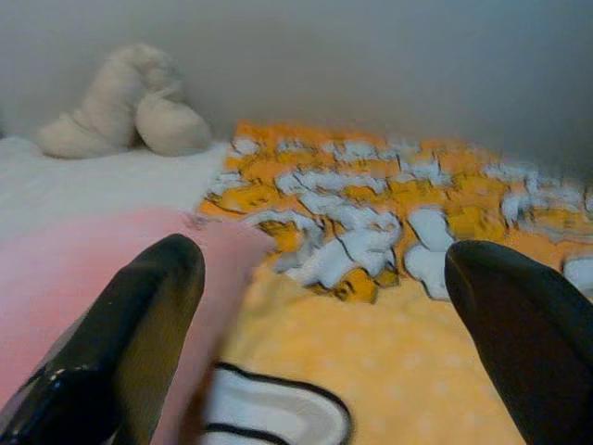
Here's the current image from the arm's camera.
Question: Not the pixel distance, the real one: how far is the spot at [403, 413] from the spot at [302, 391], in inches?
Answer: 2.7

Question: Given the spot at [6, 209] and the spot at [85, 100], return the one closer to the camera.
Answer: spot at [6, 209]

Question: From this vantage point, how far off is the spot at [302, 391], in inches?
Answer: 10.4

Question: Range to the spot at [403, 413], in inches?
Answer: 9.7

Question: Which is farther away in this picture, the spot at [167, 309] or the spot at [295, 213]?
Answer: spot at [295, 213]

